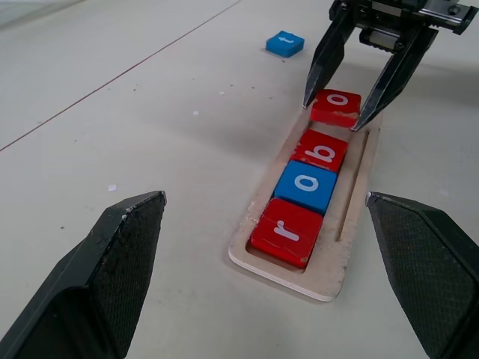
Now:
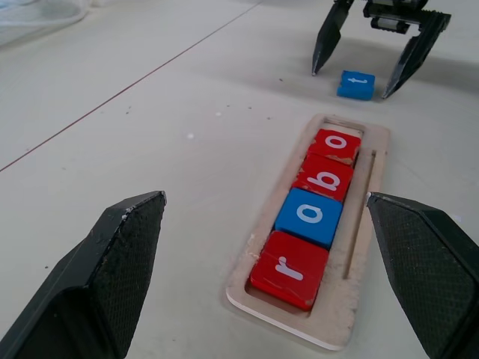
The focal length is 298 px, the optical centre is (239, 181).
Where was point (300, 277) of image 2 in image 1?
[296, 238]
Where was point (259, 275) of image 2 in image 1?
[259, 236]
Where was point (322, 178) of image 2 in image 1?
[319, 151]
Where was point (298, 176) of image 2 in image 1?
[296, 150]
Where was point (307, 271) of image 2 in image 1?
[302, 233]
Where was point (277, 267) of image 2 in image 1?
[275, 229]
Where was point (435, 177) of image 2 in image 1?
[425, 153]
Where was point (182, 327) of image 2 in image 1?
[188, 281]
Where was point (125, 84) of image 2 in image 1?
[129, 63]
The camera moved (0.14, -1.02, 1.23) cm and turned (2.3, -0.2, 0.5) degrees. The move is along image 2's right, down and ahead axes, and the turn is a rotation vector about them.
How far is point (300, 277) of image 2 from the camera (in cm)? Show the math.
In image 1: (296, 238)
Lens distortion: small
Without the rotation = (296, 238) rotated by (-2.3, 0.2, -0.5) degrees = (298, 250)
Shift in y = 250 - 277 = -27 px
Pixels from centre = 250 - 181 = 69 px
Depth = (focal length * move down - pixels from centre * move ahead) / shift = (298 * (-1.02) - 69 * 1.23) / (-27) = (-303.96 - 84.87) / (-27) = -388.83 / (-27) = 14.4 cm
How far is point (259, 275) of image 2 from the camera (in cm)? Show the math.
In image 1: (259, 236)
Lens distortion: small
Without the rotation = (259, 236) rotated by (-2.3, 0.2, -0.5) degrees = (261, 248)
Shift in y = 248 - 275 = -27 px
Pixels from centre = 248 - 181 = 67 px
Depth = (focal length * move down - pixels from centre * move ahead) / shift = (298 * (-1.02) - 67 * 1.23) / (-27) = (-303.96 - 82.41) / (-27) = -386.37 / (-27) = 14.3 cm
